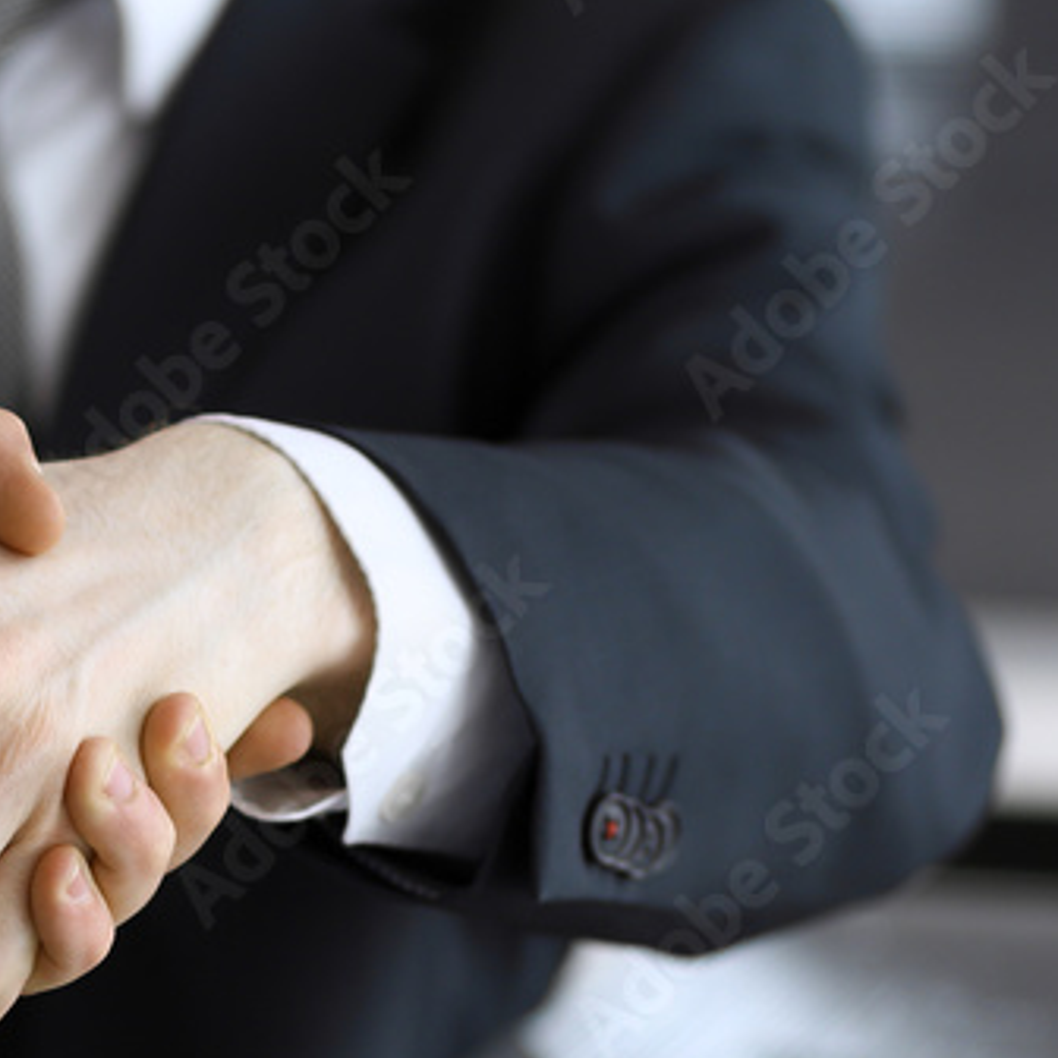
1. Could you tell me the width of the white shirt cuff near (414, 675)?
Around 11.1 centimeters, I'd say.
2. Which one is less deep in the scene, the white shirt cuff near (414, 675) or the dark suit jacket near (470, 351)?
The white shirt cuff is the nearer one.
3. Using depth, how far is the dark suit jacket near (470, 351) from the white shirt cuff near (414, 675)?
29.4 centimeters
